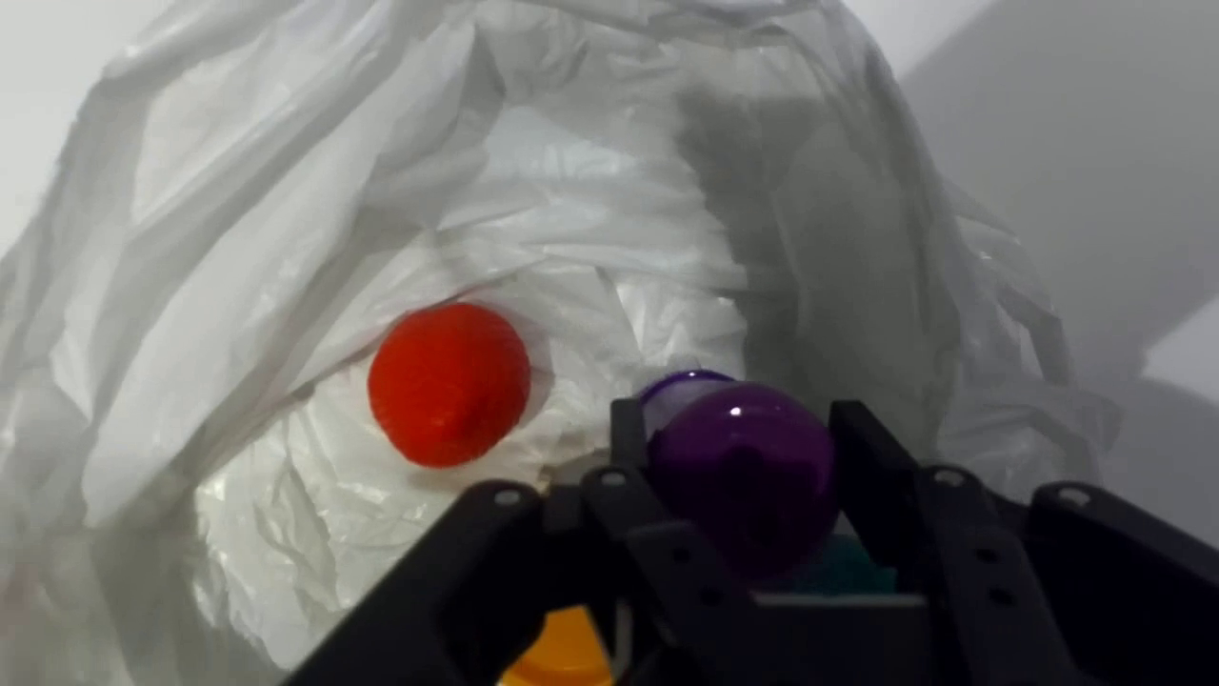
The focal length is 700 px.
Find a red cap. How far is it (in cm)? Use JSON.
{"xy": [450, 363], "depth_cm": 18.2}
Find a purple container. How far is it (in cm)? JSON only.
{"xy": [738, 446], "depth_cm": 15.6}
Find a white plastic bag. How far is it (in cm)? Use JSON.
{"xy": [632, 170], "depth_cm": 19.9}
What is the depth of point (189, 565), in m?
0.215
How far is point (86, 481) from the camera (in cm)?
17.8
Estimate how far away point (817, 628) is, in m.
0.091
